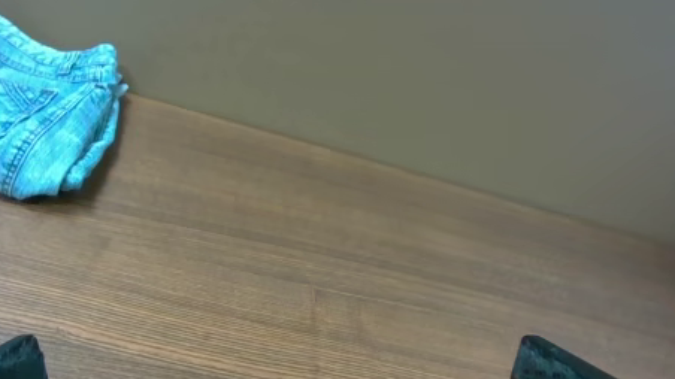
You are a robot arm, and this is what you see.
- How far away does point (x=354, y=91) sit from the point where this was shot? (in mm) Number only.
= 593
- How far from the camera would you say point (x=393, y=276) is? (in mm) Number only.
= 442
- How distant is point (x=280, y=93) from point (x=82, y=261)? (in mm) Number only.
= 332
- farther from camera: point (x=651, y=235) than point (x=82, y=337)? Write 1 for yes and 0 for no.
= 1
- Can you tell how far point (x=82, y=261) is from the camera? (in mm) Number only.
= 320
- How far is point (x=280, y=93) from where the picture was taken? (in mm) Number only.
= 586
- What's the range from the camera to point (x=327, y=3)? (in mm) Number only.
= 535
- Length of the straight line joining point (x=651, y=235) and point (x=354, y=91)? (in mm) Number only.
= 494
